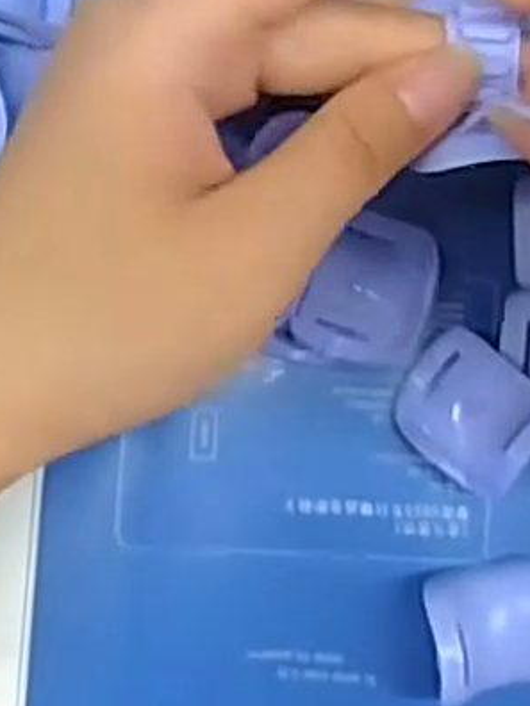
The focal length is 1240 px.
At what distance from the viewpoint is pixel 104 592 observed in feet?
1.020

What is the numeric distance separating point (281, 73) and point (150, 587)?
0.143 meters

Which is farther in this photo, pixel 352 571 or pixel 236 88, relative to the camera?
pixel 352 571

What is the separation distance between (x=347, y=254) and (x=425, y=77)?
0.084m

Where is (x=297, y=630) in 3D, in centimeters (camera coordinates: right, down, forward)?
(0.8, 6.7, 31.7)

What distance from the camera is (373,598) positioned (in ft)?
1.041

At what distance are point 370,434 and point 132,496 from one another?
60 mm

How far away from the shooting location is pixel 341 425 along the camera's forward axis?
0.314 m

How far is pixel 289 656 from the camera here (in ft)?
1.039

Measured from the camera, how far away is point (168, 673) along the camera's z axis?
31.4 cm

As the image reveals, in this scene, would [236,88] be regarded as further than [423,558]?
No

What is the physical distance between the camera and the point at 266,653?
1.037 feet

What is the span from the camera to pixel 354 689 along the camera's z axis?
31.7cm

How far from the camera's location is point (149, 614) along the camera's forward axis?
31.3 cm

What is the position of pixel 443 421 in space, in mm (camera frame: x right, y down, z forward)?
(44, 16, 311)

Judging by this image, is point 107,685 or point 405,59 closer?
point 405,59

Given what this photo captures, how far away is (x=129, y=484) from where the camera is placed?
309 millimetres

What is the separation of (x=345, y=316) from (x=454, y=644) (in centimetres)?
7.9

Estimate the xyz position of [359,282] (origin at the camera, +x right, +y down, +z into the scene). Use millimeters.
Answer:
(23, -17, 302)

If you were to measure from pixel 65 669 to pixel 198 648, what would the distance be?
0.032m

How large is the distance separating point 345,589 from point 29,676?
7.9 centimetres
